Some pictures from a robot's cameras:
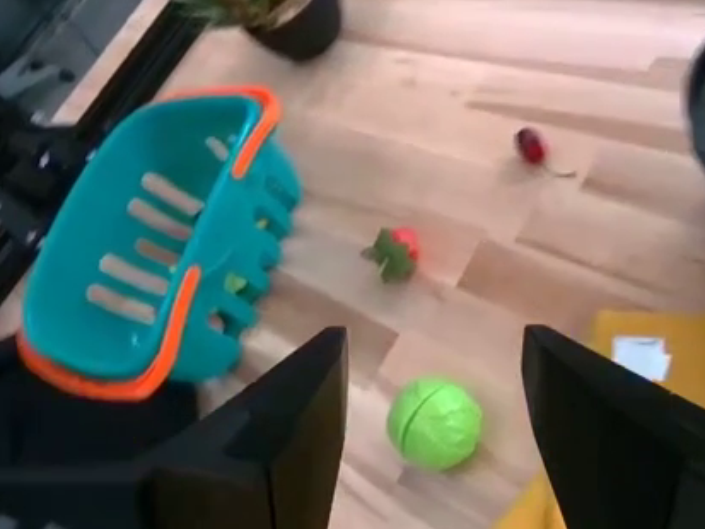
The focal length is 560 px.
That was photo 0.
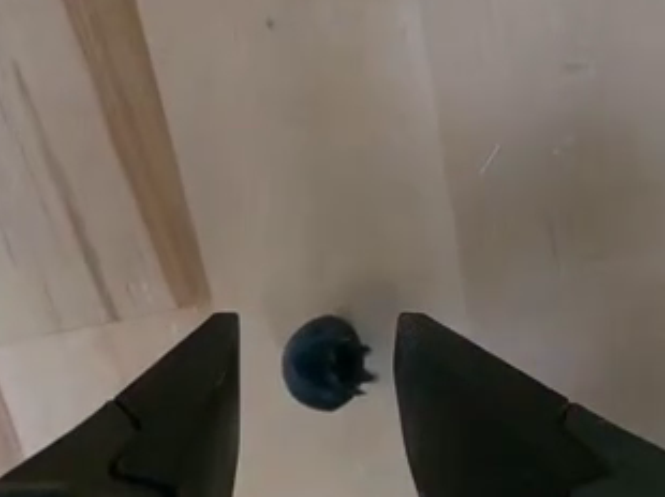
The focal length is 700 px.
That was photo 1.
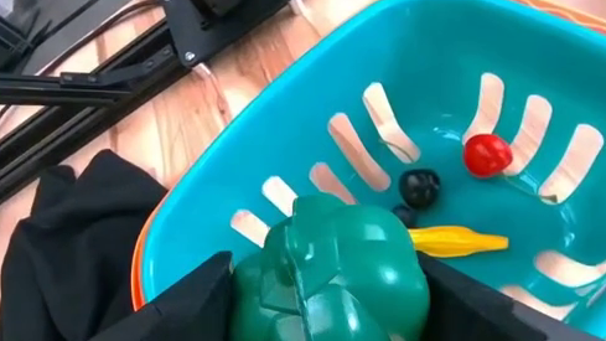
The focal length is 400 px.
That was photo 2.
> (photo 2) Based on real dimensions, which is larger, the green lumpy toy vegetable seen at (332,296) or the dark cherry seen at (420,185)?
The green lumpy toy vegetable
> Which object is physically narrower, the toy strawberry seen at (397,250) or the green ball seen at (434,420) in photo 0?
The toy strawberry
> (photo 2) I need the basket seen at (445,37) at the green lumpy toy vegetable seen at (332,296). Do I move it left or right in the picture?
Left
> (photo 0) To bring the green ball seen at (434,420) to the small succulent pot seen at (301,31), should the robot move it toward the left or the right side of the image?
Left
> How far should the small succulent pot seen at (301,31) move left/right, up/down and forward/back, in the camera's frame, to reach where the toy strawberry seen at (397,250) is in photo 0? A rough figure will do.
Right 3 inches; down 8 inches; back 6 inches
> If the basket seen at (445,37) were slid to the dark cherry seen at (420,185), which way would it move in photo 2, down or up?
Down
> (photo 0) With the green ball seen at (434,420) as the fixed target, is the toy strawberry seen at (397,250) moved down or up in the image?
Down
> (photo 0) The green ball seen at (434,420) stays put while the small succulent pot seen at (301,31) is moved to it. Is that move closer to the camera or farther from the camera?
Closer
